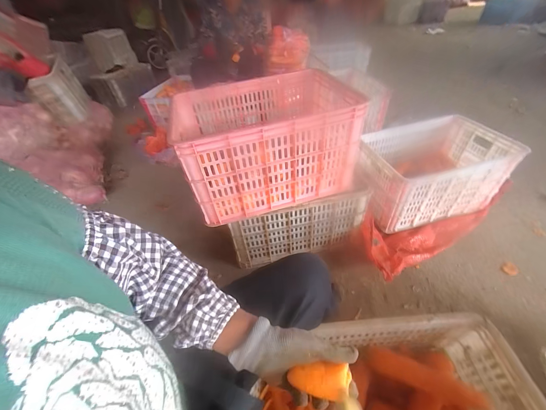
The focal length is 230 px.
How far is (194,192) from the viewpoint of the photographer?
1.962 ft

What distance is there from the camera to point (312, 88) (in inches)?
30.91

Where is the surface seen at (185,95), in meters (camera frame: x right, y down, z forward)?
(-0.273, -0.342, 0.733)

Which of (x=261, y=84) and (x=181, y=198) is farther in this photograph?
(x=181, y=198)

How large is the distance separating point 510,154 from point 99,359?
118.2 centimetres

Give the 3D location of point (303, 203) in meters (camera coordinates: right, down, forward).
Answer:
(0.094, -0.005, 0.725)

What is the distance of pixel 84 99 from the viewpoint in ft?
4.686

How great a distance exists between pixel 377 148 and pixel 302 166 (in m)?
0.557

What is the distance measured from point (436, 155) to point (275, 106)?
2.546ft

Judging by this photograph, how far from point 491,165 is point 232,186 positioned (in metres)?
0.856

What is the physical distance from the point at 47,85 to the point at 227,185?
1.281m

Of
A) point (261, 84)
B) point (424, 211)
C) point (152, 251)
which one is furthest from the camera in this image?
point (424, 211)

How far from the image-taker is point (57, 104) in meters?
1.275

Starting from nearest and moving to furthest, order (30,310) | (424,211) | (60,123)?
(30,310), (424,211), (60,123)

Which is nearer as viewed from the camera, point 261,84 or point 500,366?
point 500,366

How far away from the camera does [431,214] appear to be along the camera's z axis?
0.905 m

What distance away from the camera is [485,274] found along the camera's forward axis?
2.585 feet

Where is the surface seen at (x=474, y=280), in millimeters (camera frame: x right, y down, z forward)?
(670, 249, 776)

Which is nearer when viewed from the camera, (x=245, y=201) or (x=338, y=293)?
(x=245, y=201)

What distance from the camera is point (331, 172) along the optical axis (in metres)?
0.686

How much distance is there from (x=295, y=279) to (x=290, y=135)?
330mm

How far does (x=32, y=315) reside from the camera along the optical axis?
15.2 centimetres

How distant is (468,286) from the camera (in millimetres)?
766
